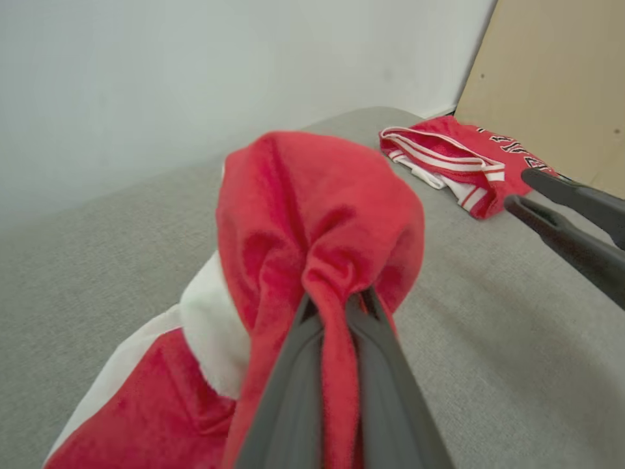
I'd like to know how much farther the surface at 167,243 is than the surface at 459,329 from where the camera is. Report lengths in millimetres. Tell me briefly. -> Approximately 65 millimetres.
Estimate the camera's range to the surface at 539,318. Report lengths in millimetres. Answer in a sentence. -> That's 255 millimetres.
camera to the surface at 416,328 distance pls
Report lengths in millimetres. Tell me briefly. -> Around 240 millimetres.
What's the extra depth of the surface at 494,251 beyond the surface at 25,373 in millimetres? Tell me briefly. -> Roughly 101 millimetres.
